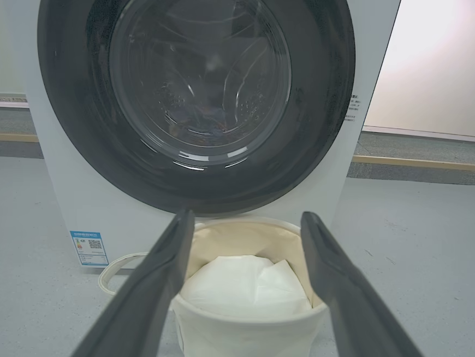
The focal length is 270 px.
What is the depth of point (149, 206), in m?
0.574
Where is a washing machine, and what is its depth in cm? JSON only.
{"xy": [200, 95], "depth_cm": 48.6}
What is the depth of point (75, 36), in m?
0.381
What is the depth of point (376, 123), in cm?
155.9
